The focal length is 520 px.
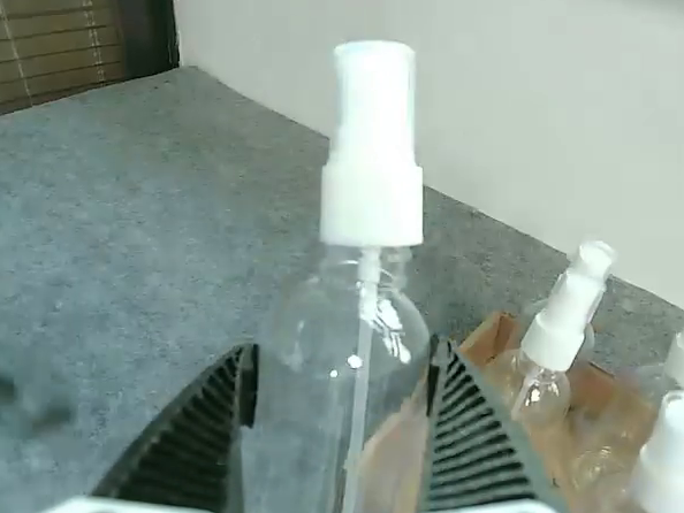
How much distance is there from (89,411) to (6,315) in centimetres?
10.8

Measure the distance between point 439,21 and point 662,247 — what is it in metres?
0.260

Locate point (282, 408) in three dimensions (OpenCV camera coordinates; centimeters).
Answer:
(-1.4, 3.6, 12.4)

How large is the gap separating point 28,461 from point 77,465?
1.07 inches

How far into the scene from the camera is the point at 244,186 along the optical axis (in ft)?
1.638

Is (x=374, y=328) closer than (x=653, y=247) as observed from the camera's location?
Yes

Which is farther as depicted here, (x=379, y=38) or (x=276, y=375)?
(x=379, y=38)

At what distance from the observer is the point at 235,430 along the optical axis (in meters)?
0.100

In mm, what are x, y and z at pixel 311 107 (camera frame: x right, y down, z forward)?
(-34, -168, 587)

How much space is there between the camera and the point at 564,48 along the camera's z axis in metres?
0.385

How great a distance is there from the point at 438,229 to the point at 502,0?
0.626 ft

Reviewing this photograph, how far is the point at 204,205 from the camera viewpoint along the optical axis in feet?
1.555

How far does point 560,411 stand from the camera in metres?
0.250

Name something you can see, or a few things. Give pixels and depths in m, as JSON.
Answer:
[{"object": "bottle", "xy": [351, 337], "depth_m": 0.114}]

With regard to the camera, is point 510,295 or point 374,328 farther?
point 510,295

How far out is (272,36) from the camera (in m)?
0.582

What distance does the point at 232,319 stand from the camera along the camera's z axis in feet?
1.229

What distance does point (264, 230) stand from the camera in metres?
0.452
